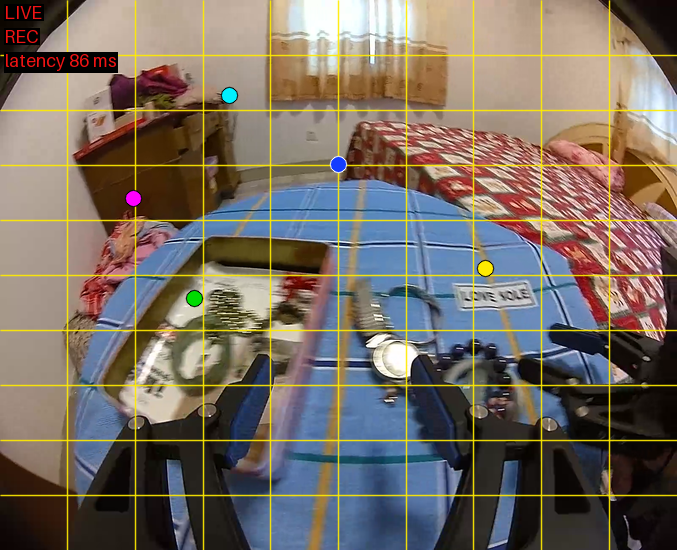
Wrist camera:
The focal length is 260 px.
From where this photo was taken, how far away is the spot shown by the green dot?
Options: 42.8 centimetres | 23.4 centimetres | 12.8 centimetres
23.4 centimetres

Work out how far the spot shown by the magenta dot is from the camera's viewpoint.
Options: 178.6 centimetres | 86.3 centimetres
86.3 centimetres

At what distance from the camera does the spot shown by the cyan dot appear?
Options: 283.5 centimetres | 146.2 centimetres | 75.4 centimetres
146.2 centimetres

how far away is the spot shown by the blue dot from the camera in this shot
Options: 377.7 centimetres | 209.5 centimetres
209.5 centimetres

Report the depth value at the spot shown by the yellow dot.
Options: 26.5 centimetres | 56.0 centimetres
26.5 centimetres

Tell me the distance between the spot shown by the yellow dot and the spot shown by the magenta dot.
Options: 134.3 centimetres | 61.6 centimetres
134.3 centimetres

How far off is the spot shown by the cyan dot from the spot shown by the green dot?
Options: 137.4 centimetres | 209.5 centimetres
209.5 centimetres

